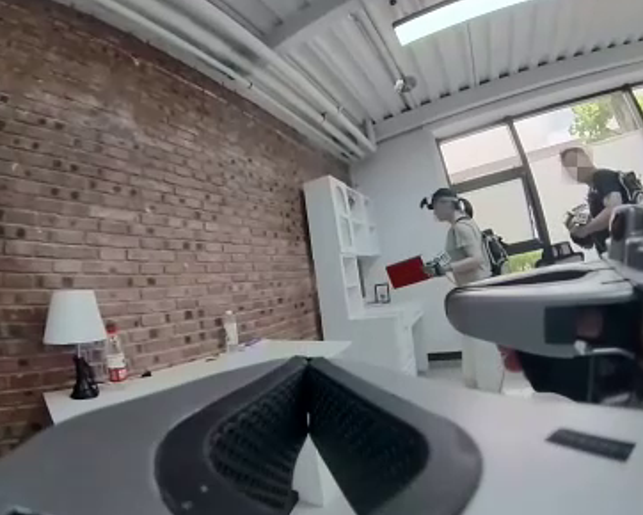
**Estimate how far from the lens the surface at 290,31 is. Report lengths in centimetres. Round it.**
approx. 148 centimetres

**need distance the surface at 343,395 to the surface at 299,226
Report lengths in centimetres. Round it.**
approx. 213 centimetres

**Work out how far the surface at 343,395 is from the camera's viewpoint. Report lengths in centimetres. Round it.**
approx. 9 centimetres

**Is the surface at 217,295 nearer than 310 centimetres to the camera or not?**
yep

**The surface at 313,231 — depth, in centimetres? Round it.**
approx. 219 centimetres

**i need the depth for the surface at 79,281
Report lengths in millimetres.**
approx. 802 millimetres

